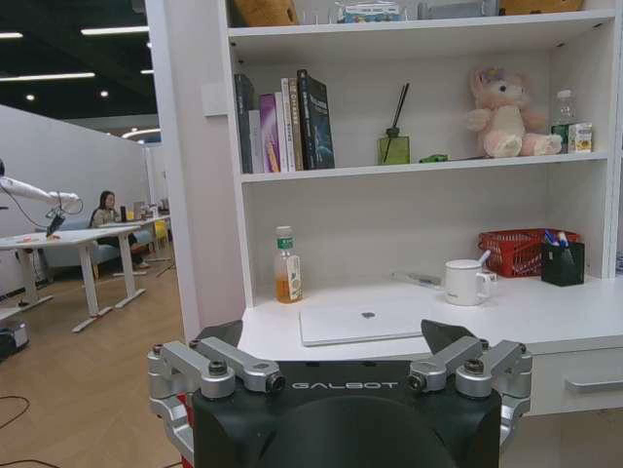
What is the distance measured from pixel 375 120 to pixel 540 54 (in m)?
0.553

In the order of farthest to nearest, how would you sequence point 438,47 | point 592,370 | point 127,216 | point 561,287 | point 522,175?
point 127,216
point 522,175
point 438,47
point 561,287
point 592,370

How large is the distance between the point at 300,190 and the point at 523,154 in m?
0.656

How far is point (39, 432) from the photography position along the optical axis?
5.903 feet

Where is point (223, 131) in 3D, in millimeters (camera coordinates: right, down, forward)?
(-276, -335, 1173)

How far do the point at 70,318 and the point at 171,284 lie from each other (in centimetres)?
91.7

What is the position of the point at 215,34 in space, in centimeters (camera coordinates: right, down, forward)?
(-27.9, -58.6, 108.5)

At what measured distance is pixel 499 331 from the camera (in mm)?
760

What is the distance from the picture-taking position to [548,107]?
120.3 cm

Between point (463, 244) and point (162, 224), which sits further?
point (162, 224)

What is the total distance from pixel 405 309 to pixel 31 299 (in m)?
4.222

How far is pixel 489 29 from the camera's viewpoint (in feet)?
3.171

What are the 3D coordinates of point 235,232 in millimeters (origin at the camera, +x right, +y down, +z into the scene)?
(-249, -26, 1220)

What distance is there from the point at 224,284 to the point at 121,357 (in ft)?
5.768

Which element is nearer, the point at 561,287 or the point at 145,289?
the point at 561,287

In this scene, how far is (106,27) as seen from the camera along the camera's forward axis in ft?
17.641

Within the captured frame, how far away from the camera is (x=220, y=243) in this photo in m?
1.224

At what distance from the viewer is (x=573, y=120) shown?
1072 mm

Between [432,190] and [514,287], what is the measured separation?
382 millimetres

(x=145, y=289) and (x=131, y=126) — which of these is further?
(x=131, y=126)

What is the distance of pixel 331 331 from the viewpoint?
2.590ft

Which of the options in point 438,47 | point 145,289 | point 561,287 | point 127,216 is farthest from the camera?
point 127,216

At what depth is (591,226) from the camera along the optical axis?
1.073m
